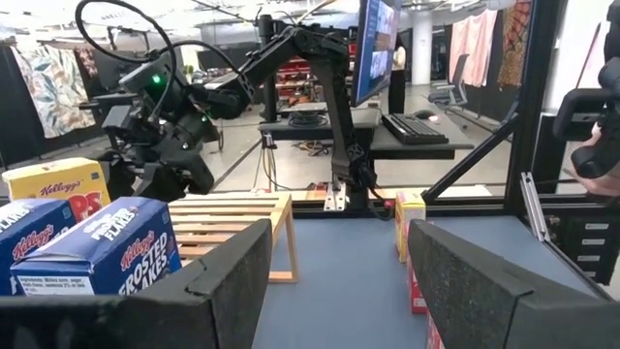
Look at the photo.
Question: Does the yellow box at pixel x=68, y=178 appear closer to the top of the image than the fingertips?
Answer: yes

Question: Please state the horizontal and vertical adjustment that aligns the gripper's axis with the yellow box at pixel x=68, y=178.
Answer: left by 253 millimetres; down by 51 millimetres

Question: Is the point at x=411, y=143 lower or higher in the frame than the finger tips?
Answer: higher

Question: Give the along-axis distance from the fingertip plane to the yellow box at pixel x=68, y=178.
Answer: roughly 191 millimetres

